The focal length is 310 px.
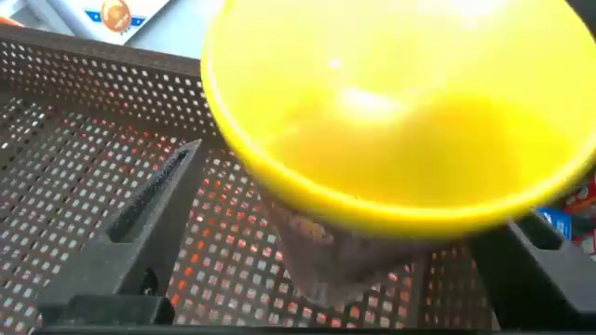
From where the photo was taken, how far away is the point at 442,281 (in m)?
0.206

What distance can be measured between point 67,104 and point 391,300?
375mm

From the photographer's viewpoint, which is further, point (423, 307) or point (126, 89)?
point (126, 89)

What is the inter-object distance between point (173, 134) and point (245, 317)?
0.619 ft

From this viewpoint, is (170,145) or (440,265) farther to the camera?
(170,145)

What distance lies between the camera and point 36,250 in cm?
26.7

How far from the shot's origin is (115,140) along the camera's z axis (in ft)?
1.036

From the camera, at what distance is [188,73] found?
247 millimetres

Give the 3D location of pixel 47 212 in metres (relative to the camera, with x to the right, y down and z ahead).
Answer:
(-0.232, 0.038, 0.282)

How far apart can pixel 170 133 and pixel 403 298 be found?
261 mm

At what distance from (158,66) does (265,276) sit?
19.3cm

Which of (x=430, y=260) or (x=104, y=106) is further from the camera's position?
(x=104, y=106)

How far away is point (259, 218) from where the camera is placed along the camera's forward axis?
270 mm

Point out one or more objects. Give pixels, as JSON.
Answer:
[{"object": "lid", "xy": [400, 102]}]

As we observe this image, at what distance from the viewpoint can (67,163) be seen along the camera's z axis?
0.305m

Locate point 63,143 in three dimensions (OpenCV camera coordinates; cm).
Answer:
(-24.2, -2.8, 31.5)

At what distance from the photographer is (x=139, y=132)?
1.047 feet

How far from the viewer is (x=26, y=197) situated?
29.0cm
